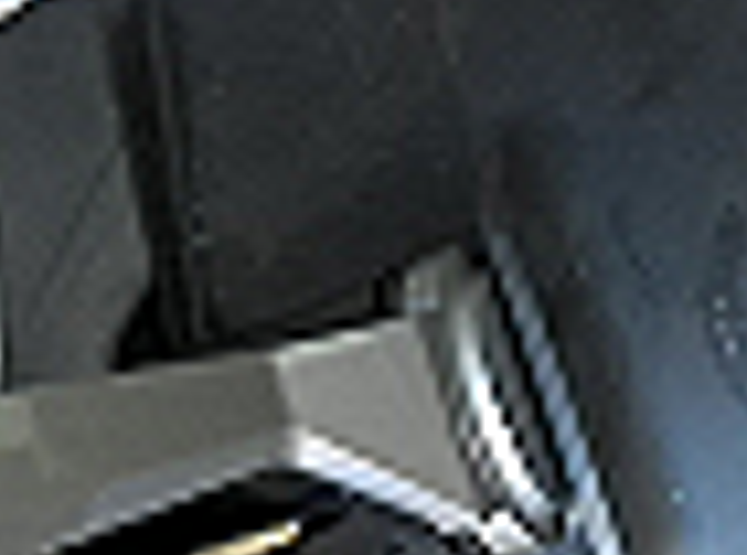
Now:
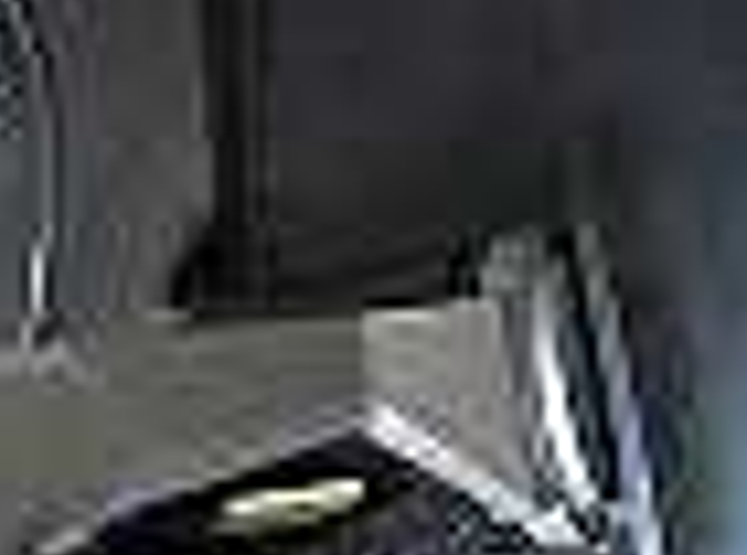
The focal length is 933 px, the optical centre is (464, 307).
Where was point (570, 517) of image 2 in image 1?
[517, 519]
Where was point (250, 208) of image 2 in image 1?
[186, 272]
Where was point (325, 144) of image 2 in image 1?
[251, 198]
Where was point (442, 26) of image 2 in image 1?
[349, 71]
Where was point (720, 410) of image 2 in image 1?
[656, 400]
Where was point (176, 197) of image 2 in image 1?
[113, 270]
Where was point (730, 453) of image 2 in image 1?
[672, 439]
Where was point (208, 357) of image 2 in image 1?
[106, 400]
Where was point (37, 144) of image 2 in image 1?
out of view
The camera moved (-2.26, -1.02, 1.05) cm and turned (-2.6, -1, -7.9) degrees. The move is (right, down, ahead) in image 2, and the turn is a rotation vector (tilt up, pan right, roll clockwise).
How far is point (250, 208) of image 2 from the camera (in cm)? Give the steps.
Same point in image 1: (186, 272)
Lens distortion: small
With the camera's turn undone = (186, 272) rotated by (2.6, 1, 7.9) degrees = (213, 193)
Shift in x = 213 - 250 = -37 px
Pixels from centre = 213 - 464 = -251 px
Depth = (focal length · move right - pixels from centre · move ahead) / shift = (933 · (-2.26) - (-251) · 1.05) / (-37) = (-2108.58 - (-263.55)) / (-37) = -1845.03 / (-37) = 49.9 cm
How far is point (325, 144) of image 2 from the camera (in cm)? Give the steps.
Same point in image 1: (251, 198)
Lens distortion: small
With the camera's turn undone = (251, 198) rotated by (2.6, 1, 7.9) degrees = (287, 128)
Shift in x = 287 - 325 = -38 px
Pixels from centre = 287 - 464 = -177 px
Depth = (focal length · move right - pixels from centre · move ahead) / shift = (933 · (-2.26) - (-177) · 1.05) / (-38) = (-2108.58 - (-185.85)) / (-38) = -1922.73 / (-38) = 50.6 cm
